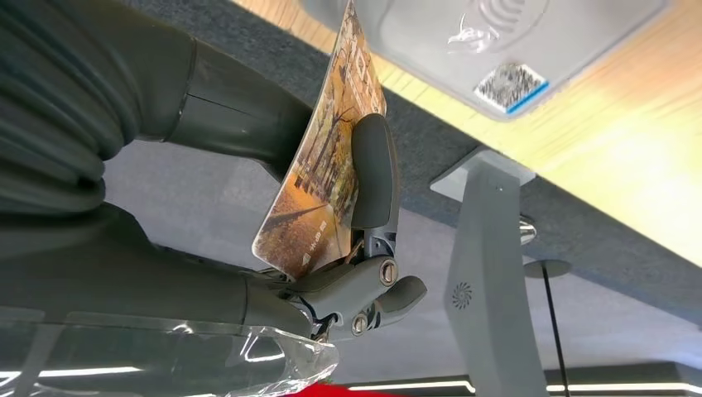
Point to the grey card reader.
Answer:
(496, 32)

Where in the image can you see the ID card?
(328, 157)

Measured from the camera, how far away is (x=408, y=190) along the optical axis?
1.696m
